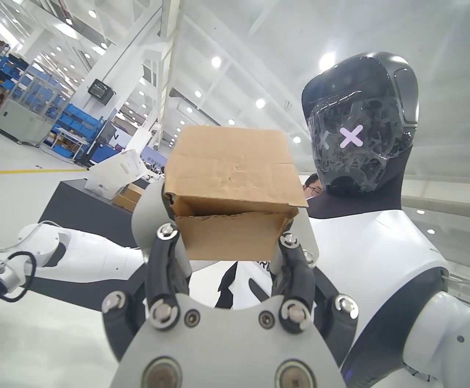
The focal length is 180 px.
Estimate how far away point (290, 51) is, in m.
3.704
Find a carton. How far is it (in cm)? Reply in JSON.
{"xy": [230, 172], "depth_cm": 10.8}
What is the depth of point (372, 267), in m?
0.202
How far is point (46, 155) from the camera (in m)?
4.605
